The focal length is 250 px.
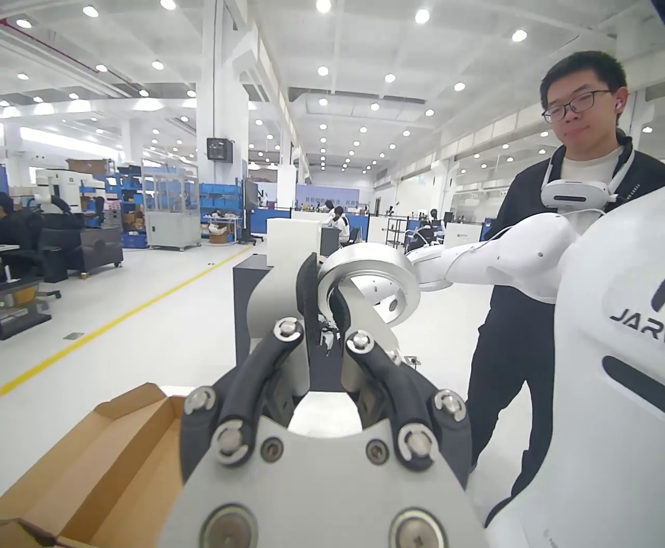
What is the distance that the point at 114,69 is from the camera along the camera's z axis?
5.311 meters

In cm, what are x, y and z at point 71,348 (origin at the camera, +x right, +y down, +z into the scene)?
(-205.4, 58.2, 189.1)

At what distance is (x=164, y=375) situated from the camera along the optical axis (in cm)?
174.1

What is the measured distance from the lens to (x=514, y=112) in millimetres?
5949

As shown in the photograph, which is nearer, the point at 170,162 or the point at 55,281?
the point at 55,281

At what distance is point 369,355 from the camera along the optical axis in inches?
3.29

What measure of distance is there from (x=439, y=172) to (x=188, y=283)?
735.7cm

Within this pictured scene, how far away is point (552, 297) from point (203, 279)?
422.6cm

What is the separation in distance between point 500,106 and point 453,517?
8456 mm

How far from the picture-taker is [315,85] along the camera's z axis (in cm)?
619.7

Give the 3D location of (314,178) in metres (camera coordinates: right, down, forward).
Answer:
(-0.289, -3.086, 7.722)

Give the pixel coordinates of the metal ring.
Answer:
(374, 270)

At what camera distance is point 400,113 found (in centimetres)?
679.8

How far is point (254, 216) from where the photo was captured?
677.7cm

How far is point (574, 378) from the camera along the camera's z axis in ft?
0.786

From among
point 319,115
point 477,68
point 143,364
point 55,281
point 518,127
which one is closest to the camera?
point 143,364

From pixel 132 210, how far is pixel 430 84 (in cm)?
771.2

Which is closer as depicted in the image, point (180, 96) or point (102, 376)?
point (102, 376)
